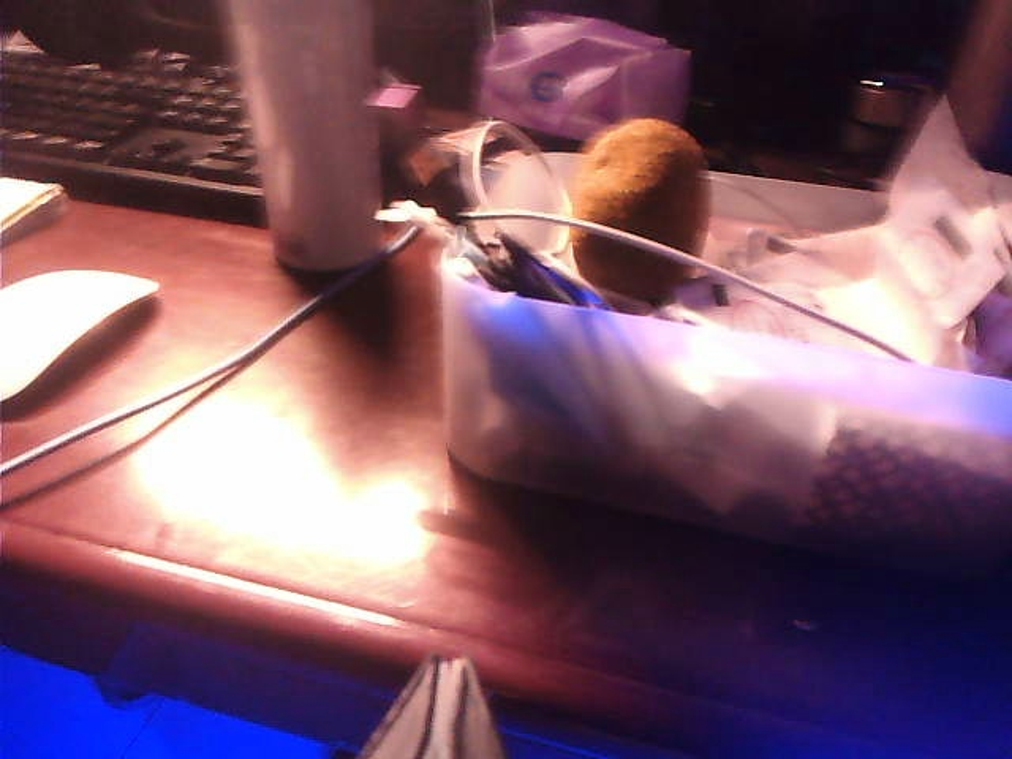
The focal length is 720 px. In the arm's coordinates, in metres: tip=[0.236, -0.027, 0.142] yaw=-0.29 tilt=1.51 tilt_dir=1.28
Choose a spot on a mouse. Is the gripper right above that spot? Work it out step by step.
Mouse: at (51, 309)
Where the gripper would land: below the picture
Offset right in the picture ≈ -0.216 m
Offset up in the picture ≈ 0.249 m
Picture right, in the arm's axes = (cos(yaw), sin(yaw)) = (cos(-0.29), sin(-0.29)) = (0.958, -0.286)
Picture up, in the arm's axes = (-sin(yaw), cos(yaw)) = (0.286, 0.958)
Move = offset right * picture right + offset up * picture up = -0.216 * (0.958, -0.286) + 0.249 * (0.286, 0.958) = (-0.136, 0.300) m
New position = tip + move = (0.236, -0.027) + (-0.136, 0.300) = (0.100, 0.273) m
Length of the move = sqrt((-0.136)^2 + 0.300^2) = 0.329 m
Lined up (within 0.02 m)? 0.329 >= 0.02, so no
